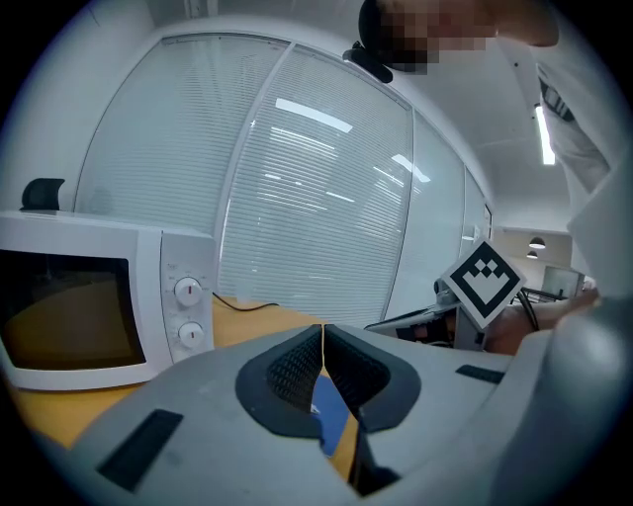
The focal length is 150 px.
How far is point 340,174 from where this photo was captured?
0.743m

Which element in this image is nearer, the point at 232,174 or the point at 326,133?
the point at 232,174

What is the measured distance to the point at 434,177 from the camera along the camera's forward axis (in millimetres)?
1028

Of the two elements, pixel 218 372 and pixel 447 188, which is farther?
pixel 447 188

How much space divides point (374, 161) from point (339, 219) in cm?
45.1

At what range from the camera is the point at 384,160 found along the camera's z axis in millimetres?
829

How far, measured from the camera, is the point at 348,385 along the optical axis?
0.244 ft

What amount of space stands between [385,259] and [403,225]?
0.274m

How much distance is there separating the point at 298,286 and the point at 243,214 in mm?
428

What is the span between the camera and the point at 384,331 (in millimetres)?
150

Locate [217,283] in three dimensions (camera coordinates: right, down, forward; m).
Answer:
(-0.462, 0.139, 0.599)

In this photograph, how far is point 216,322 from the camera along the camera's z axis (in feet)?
1.169

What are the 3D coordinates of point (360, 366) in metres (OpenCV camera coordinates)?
(0.022, 0.060, 0.066)

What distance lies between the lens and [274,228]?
66.9 cm

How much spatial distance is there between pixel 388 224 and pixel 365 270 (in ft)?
1.073

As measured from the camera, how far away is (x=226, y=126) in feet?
1.672

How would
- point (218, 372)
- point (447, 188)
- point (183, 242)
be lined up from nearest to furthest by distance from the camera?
point (218, 372)
point (183, 242)
point (447, 188)

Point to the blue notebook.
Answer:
(333, 426)
